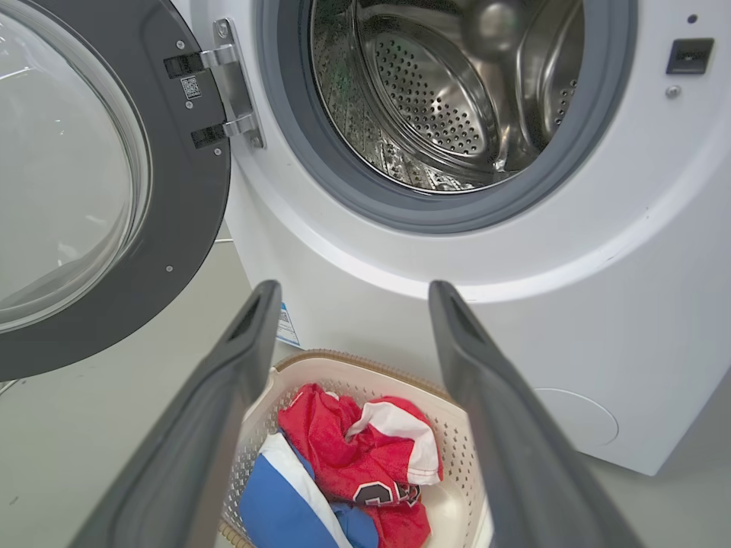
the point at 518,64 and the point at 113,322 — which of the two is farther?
the point at 518,64

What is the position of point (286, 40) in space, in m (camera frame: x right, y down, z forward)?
(-0.085, -0.251, 0.396)

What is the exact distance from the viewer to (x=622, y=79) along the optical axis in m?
0.272

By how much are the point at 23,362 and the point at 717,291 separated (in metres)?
0.671

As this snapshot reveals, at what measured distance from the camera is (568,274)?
36.4 cm

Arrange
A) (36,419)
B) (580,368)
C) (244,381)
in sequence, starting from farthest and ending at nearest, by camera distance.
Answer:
(36,419) > (580,368) > (244,381)

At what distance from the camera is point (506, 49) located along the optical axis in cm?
61.4

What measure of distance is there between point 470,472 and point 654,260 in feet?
0.973

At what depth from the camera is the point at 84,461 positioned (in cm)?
60.7

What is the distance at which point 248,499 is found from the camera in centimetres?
41.4

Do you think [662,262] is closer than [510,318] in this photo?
Yes

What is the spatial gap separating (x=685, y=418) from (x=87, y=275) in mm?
646

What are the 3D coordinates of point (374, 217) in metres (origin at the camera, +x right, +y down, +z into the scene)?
(0.010, -0.068, 0.454)

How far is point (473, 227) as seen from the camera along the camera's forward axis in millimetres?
399

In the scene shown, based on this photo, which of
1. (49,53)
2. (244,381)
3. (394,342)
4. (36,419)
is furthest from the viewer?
(36,419)

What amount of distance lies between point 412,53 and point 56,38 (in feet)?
1.828

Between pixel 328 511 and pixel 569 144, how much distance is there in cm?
42.0

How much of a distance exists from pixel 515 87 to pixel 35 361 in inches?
30.88

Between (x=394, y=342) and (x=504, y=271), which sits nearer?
(x=504, y=271)

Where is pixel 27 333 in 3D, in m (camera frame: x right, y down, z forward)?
(-0.363, 0.064, 0.380)

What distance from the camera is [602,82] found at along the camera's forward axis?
0.276 meters

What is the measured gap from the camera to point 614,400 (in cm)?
42.1

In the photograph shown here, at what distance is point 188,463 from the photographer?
64mm
